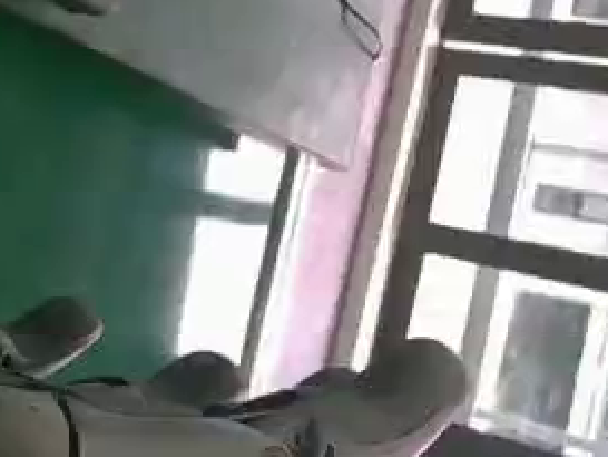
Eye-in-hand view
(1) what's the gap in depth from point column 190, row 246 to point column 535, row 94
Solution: Approximately 2.25 metres
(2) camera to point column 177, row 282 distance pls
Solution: Approximately 0.67 metres
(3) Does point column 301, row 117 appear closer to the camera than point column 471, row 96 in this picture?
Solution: Yes
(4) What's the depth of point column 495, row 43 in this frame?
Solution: Approximately 2.95 metres
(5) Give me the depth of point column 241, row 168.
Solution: Approximately 0.72 metres
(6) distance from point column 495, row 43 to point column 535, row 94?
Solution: Approximately 0.19 metres
